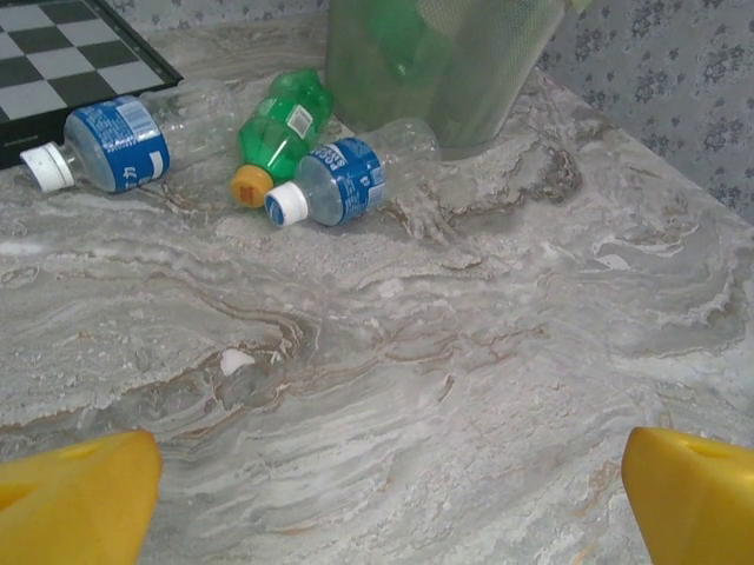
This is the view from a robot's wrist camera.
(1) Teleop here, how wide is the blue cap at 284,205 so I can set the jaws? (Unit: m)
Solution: 0.032 metres, roughly.
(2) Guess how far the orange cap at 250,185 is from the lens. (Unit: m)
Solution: The orange cap at 250,185 sits about 0.352 metres away.
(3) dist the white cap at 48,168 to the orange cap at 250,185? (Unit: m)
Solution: Best guess: 0.137 metres.
